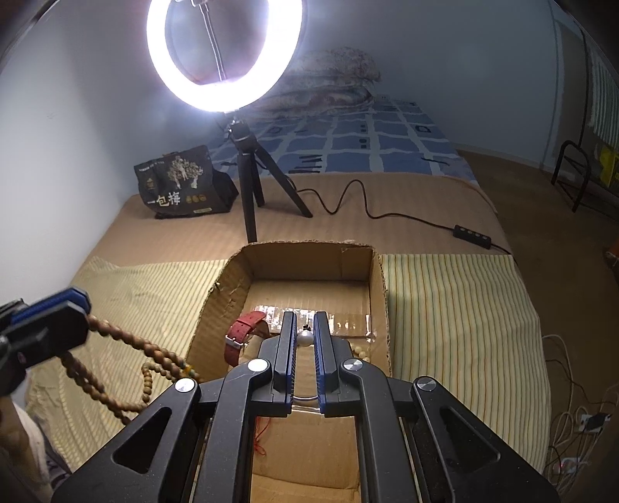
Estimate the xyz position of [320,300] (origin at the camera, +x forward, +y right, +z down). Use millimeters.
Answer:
(280, 19, 52)

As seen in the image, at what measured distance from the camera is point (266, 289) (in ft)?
0.994

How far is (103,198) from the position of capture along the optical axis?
1.688ft

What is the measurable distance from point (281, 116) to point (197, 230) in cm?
78.6

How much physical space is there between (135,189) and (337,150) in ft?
2.200

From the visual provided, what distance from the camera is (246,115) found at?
3.134 ft

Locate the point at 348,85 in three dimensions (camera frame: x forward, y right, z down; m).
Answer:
(0.788, 0.182, -0.714)

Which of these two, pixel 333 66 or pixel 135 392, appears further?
pixel 333 66

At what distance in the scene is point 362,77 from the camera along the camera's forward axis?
2.454 feet

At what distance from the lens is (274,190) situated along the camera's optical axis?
1.611 feet

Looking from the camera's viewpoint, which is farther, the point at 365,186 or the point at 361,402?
the point at 365,186

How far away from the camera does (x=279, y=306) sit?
0.283m

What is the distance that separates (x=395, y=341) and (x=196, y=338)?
0.674ft

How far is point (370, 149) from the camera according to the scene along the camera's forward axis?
0.605 meters

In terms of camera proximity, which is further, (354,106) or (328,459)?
(354,106)

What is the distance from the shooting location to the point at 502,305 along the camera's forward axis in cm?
22.3

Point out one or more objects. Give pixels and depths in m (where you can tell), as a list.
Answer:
- box (310, 255): 0.278 m
- thin silver hoop (306, 399)
- striped yellow cloth (457, 310): 0.237 m
- pale pearl bead (306, 337)
- bright ring light (224, 54)
- tripod (252, 186)

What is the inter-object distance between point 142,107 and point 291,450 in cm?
98.6
